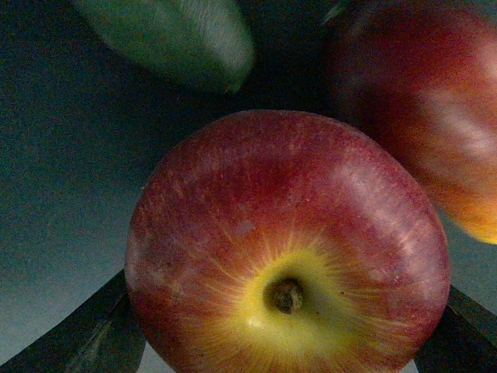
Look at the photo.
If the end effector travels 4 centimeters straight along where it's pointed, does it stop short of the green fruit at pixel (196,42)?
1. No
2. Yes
2.
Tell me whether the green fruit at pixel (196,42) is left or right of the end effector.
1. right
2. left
2.
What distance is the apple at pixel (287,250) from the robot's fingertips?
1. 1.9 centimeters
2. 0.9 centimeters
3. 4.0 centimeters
3.
